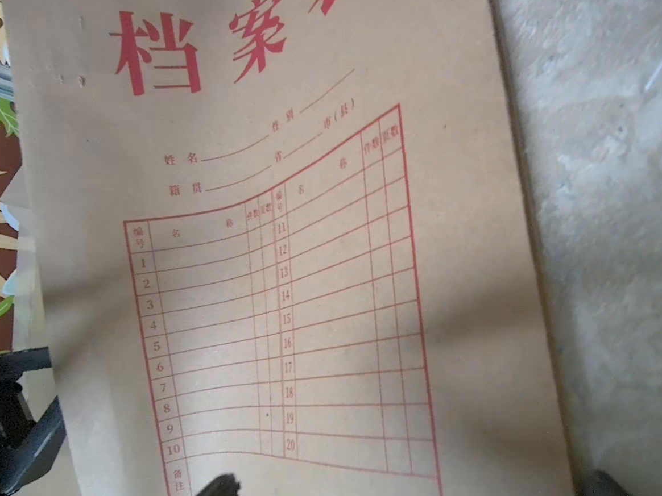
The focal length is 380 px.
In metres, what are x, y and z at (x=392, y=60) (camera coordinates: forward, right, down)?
(0.140, 0.023, -0.062)

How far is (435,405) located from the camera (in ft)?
0.374

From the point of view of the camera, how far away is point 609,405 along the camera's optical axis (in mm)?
80

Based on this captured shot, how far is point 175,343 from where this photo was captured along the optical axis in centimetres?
21.1

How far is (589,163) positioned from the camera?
9.1 centimetres

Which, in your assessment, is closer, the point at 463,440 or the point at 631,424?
the point at 631,424

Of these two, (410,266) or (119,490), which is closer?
(410,266)

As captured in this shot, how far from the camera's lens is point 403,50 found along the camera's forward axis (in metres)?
0.137

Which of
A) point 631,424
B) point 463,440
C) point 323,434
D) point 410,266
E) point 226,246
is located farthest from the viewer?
point 226,246

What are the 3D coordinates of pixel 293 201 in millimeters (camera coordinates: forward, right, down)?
(172, -14, -18)

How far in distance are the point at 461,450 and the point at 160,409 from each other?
0.163 metres

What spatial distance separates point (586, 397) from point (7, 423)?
0.262 metres

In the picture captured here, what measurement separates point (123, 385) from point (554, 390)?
0.207 metres

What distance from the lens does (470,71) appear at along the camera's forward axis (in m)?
0.118

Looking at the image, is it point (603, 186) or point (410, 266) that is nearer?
point (603, 186)

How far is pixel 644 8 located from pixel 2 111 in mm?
978

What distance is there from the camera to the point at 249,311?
7.41 inches

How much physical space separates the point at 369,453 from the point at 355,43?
0.143 meters

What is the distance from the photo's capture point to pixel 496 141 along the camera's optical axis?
0.110m

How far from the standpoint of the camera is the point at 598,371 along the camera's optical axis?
0.082m

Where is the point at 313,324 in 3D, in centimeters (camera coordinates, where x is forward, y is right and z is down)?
(15.7, -0.6, 2.9)

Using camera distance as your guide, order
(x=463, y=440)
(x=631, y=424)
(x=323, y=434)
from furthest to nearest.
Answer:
(x=323, y=434)
(x=463, y=440)
(x=631, y=424)

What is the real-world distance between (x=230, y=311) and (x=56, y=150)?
117 millimetres
